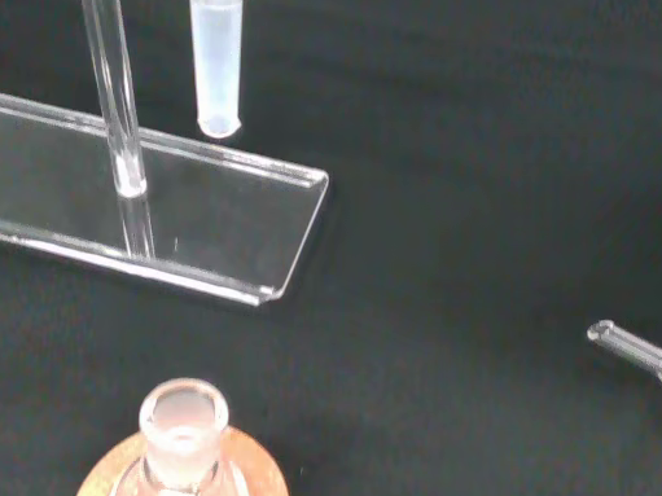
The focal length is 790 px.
Work out how far point 99,271 is from point 571,301. Use inches. 9.5
Would you say point 571,301 is behind point 249,16, depth-wise, from the camera's view? Answer yes or no. No
delta depth point 552,207 vs point 338,420, in inches? 4.1
Estimate the true distance between point 42,360 and point 552,207. Use inches. 11.2
How far away from the viewer does point 42,360 sit, in inches? 14.3
What's the depth to point 99,184, in inches? 17.3
How far does point 99,271 lie from the point of view of this shot, in inches? 15.8
